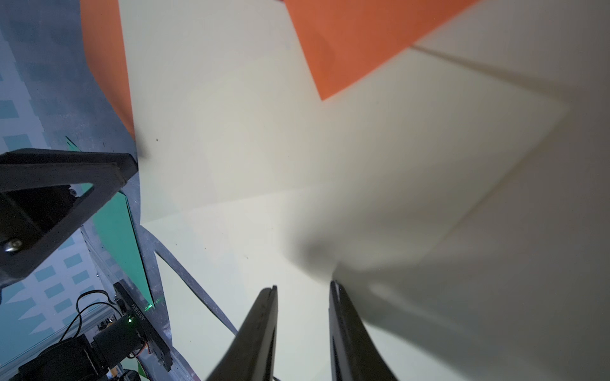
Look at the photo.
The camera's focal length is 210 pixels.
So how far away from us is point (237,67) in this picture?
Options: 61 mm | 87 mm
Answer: 87 mm
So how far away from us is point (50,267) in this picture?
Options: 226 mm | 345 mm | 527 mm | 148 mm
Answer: 527 mm
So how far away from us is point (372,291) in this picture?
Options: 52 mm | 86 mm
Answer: 86 mm
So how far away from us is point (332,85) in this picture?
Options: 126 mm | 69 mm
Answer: 69 mm
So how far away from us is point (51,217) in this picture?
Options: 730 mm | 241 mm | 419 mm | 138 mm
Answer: 138 mm
